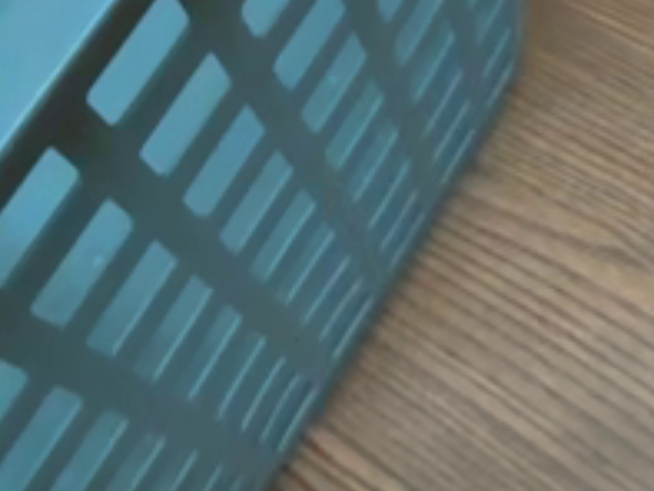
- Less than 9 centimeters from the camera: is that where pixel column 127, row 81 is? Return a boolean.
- false
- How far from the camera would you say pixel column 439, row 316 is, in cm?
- ~42.8 centimeters
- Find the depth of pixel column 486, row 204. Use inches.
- ~17.4 inches
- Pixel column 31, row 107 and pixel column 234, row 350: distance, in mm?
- ~146 millimeters
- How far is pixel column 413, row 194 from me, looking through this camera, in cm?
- ~37.1 centimeters
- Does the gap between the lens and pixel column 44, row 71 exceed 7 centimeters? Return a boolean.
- true
